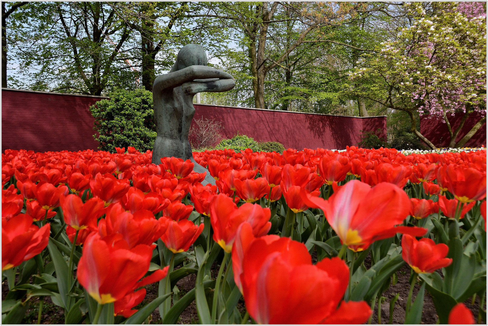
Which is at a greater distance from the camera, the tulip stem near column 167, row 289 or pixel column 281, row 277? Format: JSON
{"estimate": "tulip stem near column 167, row 289"}
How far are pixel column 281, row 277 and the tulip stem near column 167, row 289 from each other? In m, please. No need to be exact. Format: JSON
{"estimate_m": 0.27}
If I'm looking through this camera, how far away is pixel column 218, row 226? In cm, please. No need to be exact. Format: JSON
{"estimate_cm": 68}
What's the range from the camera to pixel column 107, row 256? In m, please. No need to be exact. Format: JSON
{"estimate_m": 0.62}
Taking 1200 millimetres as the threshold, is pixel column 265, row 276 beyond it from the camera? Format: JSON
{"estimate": false}
